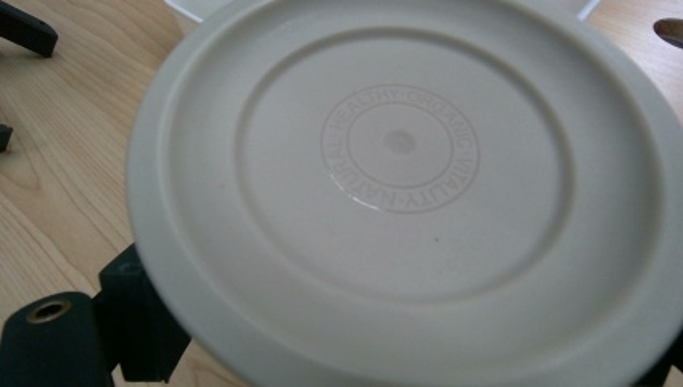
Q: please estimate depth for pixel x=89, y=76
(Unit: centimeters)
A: 25.2 cm
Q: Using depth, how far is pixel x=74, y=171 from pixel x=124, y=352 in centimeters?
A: 18.9 cm
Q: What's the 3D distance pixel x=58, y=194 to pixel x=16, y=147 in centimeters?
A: 5.3 cm
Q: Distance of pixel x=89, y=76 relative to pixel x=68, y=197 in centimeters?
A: 10.9 cm
